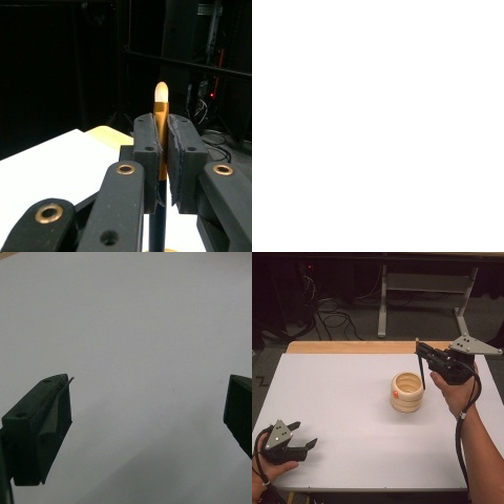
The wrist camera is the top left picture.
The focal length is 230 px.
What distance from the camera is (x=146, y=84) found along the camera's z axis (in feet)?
4.941

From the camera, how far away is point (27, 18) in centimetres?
104.6

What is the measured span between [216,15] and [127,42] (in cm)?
82.8

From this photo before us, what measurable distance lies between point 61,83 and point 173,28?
71.5 cm

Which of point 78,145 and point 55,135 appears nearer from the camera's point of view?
point 78,145

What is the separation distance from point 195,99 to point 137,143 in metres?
1.852

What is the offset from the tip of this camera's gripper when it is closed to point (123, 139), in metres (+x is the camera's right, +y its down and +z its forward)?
(-0.022, 0.028, 0.528)

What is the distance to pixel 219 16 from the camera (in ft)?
5.559

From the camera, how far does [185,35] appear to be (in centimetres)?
138.5

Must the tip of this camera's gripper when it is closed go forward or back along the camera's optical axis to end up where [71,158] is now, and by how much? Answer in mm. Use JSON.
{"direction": "forward", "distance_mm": 421}

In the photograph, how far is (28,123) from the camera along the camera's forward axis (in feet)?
3.989

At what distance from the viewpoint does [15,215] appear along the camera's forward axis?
39.5 cm

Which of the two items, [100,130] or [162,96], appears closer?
[162,96]

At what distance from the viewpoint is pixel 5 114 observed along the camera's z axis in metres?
1.117

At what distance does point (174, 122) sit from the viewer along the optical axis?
0.102 meters

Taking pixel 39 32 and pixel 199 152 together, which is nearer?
pixel 199 152

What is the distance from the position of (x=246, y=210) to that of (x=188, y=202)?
3.0 cm

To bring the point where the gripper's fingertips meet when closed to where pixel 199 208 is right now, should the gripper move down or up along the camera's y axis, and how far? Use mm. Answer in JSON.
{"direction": "down", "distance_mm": 20}

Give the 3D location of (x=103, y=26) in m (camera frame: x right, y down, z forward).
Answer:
(-0.128, -0.577, 1.332)

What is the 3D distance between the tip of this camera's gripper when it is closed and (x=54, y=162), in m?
0.454

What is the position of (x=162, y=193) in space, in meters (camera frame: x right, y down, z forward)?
(0.016, 0.030, 0.100)

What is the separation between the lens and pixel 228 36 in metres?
1.690

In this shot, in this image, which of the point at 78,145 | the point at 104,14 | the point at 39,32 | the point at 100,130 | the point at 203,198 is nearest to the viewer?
the point at 203,198

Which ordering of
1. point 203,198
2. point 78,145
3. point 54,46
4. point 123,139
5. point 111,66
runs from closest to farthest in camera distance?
point 203,198, point 78,145, point 123,139, point 54,46, point 111,66

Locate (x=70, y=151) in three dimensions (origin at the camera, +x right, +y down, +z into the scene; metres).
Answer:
(-0.131, 0.062, 0.557)

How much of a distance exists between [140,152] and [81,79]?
1.332 metres

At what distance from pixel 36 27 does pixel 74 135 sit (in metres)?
0.722
